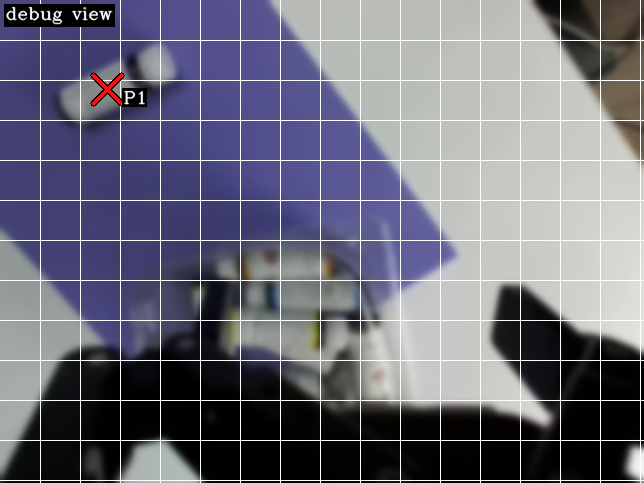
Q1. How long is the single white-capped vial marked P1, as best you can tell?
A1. 8.1 centimetres

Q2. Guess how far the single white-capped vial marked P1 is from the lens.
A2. 30.0 centimetres

